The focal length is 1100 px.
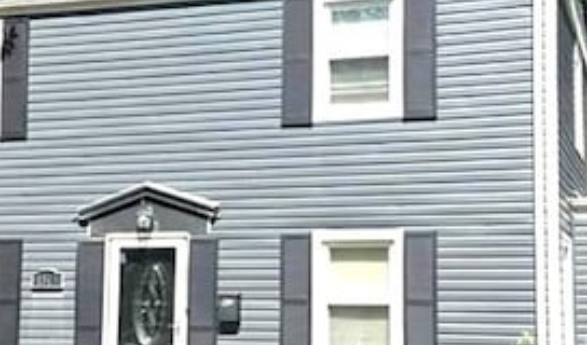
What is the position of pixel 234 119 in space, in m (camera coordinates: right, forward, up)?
(-0.61, 11.40, 0.55)

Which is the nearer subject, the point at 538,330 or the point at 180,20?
the point at 538,330

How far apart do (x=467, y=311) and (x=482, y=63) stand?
2.37 meters

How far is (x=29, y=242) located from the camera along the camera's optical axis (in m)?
12.0

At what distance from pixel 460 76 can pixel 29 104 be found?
4.80m

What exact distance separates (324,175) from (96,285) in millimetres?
2718

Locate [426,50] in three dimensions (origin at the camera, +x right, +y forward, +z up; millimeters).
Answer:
(1292, 10645, 1185)

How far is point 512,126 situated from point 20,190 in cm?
539

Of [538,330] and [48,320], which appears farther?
[48,320]

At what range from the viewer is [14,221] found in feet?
39.6

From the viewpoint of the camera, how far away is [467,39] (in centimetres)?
1058

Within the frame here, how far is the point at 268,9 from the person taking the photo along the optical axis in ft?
37.4

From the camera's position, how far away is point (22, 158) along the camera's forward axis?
478 inches

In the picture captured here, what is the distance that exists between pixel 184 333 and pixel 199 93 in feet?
8.18

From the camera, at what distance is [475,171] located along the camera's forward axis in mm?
10364

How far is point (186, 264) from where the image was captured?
11325 mm

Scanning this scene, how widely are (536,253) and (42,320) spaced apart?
208 inches

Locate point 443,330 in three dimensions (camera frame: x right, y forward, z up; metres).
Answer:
(1.42, 10.28, -1.50)

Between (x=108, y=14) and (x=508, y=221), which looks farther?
(x=108, y=14)

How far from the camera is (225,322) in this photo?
1109 cm

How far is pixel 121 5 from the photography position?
12.0 m
